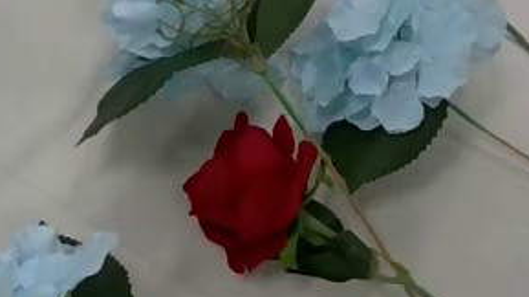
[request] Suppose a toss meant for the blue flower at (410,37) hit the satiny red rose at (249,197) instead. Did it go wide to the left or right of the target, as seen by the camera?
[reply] left
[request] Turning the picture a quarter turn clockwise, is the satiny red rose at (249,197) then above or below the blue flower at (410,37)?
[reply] above
